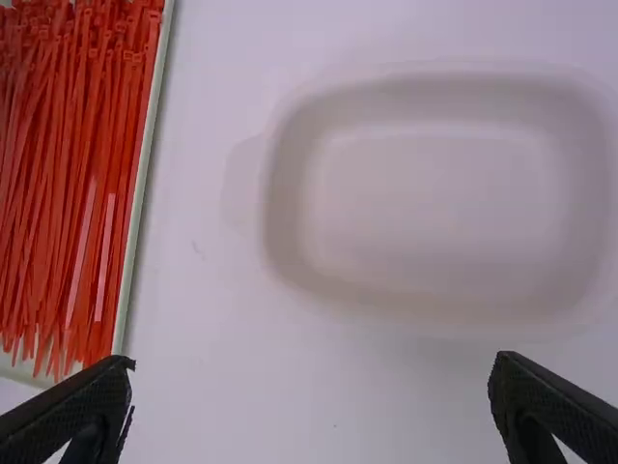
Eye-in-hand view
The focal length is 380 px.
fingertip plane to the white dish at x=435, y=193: 0.153 metres.
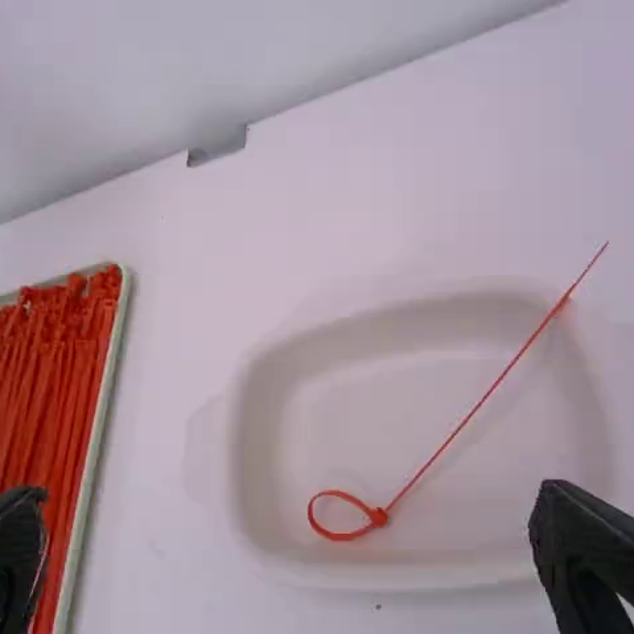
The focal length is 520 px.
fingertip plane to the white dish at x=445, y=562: 0.089 metres.
